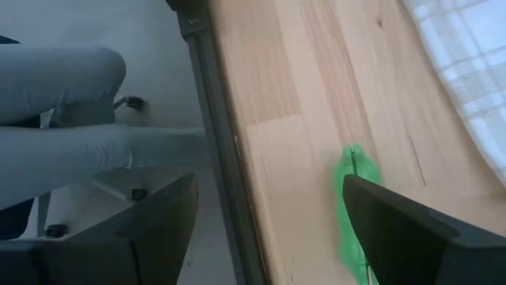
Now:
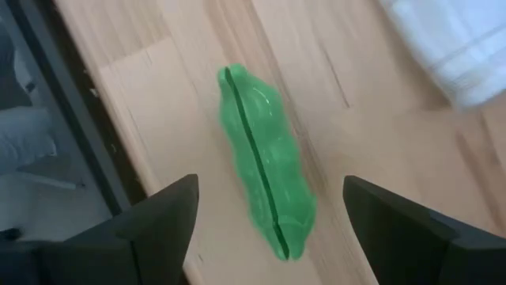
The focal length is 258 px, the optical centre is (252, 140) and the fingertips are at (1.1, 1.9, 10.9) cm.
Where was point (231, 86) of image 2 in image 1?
[351, 159]
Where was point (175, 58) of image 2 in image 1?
[302, 128]
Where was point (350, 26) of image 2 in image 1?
[433, 128]
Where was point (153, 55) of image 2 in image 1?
[287, 124]
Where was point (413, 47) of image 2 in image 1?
[484, 152]
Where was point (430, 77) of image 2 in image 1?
[497, 176]
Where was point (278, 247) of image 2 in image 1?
[364, 281]
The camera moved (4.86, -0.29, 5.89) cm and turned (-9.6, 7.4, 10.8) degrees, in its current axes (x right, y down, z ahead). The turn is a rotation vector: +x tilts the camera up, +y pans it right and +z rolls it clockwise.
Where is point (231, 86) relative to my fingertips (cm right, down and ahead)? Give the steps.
In image 1: (351, 159)
Lens distortion: small
Without the rotation = (351, 159) rotated by (9.6, -7.4, -10.8) degrees = (313, 101)
Parallax in x = 313 - 231 = 82 px
Pixels from centre = 313 - 252 = 61 px
Depth = (focal length · move right - pixels from centre · move ahead) / parallax = (258 · 4.86 - 61 · 5.89) / 82 = (1253.88 - 359.29) / 82 = 894.59 / 82 = 10.9 cm
Right of the camera = (x - centre x) · depth / focal length = (231 - 252) · 10.9 / 258 = -0.9 cm
Down from the camera = (y - centre y) · depth / focal length = (86 - 140) · 10.9 / 258 = -2.3 cm
Offset = (right, down, depth) - fingertips = (-0.9, -2.3, 10.9) - (1.1, 1.9, 10.9) = (-2.0, -4.2, 0.0) cm
If I closed now, would that point be between the fingertips? no
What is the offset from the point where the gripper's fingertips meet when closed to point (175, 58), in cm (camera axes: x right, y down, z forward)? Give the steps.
In image 1: (302, 128)
Lens distortion: small
Without the rotation = (302, 128) rotated by (9.6, -7.4, -10.8) degrees = (262, 78)
Parallax in x = 262 - 175 = 87 px
Pixels from centre = 262 - 252 = 10 px
Depth = (focal length · move right - pixels from centre · move ahead) / parallax = (258 · 4.86 - 10 · 5.89) / 87 = (1253.88 - 58.9) / 87 = 1194.98 / 87 = 13.7 cm
Right of the camera = (x - centre x) · depth / focal length = (175 - 252) · 13.7 / 258 = -4.1 cm
Down from the camera = (y - centre y) · depth / focal length = (58 - 140) · 13.7 / 258 = -4.4 cm
Offset = (right, down, depth) - fingertips = (-4.1, -4.4, 13.7) - (1.1, 1.9, 10.9) = (-5.2, -6.3, 2.8) cm
If I closed now, would that point be between the fingertips? no
